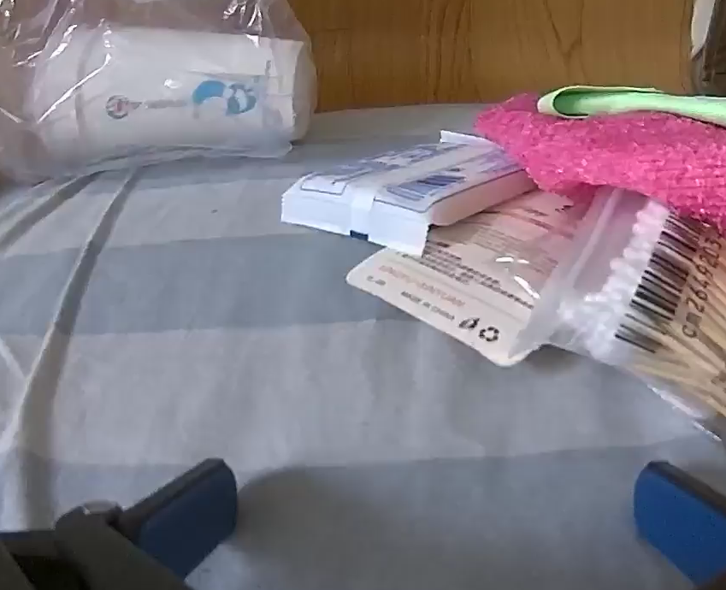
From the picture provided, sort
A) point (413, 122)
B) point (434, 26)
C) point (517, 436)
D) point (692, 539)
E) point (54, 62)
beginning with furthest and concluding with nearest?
point (434, 26) → point (413, 122) → point (54, 62) → point (517, 436) → point (692, 539)

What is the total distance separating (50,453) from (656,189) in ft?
0.666

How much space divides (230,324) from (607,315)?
12.9 centimetres

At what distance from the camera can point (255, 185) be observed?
31.8cm

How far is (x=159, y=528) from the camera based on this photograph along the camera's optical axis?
0.106m

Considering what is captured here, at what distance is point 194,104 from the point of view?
1.076 feet

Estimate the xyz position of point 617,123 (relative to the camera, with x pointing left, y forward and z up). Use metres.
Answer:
(-0.096, 0.223, 0.067)

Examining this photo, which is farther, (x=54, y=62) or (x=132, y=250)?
(x=54, y=62)

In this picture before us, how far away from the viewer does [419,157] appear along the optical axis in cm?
28.5

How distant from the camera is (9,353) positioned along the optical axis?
215 mm

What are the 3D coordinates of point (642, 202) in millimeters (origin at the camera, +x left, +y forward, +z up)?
(-86, 182, 29)

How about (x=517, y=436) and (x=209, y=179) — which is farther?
(x=209, y=179)

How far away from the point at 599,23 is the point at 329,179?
32.7cm

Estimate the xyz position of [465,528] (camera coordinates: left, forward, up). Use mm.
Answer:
(-24, 145, -57)

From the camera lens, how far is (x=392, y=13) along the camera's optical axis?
44.9 cm

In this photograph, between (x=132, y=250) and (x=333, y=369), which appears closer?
(x=333, y=369)

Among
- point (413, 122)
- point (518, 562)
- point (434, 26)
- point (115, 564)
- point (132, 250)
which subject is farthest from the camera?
point (434, 26)

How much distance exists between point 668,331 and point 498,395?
0.056m

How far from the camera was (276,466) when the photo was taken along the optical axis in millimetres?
166

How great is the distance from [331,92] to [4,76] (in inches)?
9.86

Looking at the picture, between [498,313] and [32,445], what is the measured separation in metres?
0.152

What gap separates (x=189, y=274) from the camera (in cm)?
25.0

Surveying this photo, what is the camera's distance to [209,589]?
13.6cm
